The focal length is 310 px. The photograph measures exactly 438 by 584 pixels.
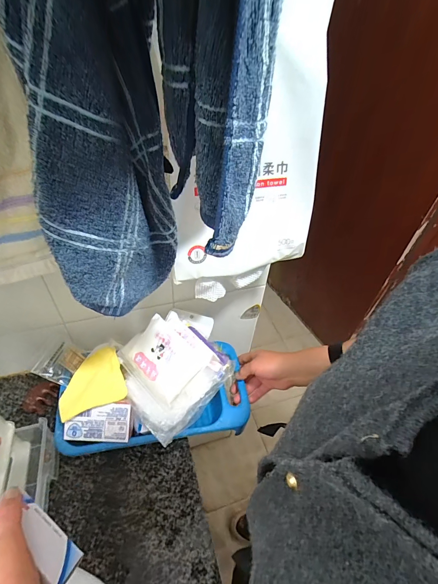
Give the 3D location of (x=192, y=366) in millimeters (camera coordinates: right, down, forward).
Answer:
(-43, 118, 494)

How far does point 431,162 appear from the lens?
2.770ft

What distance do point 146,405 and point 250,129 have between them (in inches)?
16.55

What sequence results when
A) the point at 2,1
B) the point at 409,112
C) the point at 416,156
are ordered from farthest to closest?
1. the point at 416,156
2. the point at 409,112
3. the point at 2,1

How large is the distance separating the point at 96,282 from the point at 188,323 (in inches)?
12.52

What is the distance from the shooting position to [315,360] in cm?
49.3

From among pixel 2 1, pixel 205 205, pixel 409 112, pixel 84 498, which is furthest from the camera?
pixel 409 112

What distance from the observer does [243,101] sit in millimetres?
184

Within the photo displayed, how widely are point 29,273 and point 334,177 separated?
820 millimetres

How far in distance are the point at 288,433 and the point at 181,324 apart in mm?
297

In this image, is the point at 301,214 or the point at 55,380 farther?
the point at 55,380

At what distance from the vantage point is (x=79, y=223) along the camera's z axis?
25.1 cm

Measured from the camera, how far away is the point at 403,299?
0.867ft

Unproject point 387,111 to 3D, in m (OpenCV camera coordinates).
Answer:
(0.369, -0.395, 0.679)

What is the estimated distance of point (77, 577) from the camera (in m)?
0.411

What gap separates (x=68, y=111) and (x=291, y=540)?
322 millimetres

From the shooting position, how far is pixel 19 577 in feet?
0.855

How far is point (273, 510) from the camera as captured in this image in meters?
0.257

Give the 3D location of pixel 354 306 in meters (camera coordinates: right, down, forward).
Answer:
(0.599, 0.063, 1.372)

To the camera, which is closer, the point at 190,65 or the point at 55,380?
the point at 190,65

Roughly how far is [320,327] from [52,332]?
126.2cm

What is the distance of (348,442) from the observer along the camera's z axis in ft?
0.628

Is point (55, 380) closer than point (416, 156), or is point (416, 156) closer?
point (55, 380)
